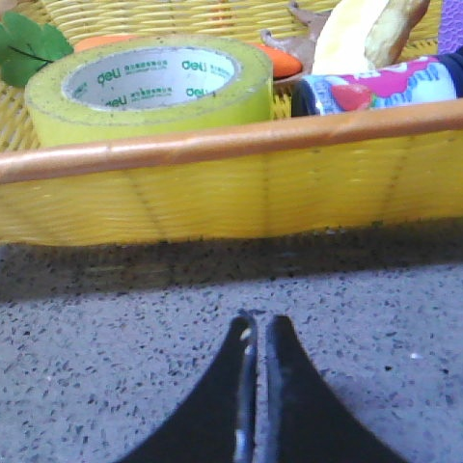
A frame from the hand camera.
**Moving forward 200 millimetres along where it's aimed, does the hand stay short of the dark-capped bottle at (388, 83)? True or false?**
false

**to point at the yellow tape roll at (152, 83) how must the gripper move in left right and up down
A rough figure will do.**
The offset is 55 millimetres left and 51 millimetres up.

**Check the wrist cam and decide if the hand goes up or down to aim at the yellow basket at (232, 193).**
Up.

**Please say if the green leaf at (17, 43) is on the left or right of the tool.**
My answer: left.

